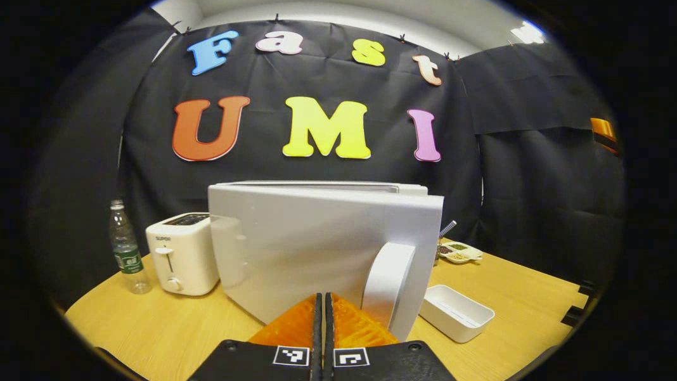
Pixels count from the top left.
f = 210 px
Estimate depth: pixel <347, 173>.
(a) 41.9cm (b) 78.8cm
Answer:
b
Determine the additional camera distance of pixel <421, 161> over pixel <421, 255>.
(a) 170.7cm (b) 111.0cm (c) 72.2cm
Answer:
c
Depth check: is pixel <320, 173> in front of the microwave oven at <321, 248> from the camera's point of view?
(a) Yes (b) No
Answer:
b
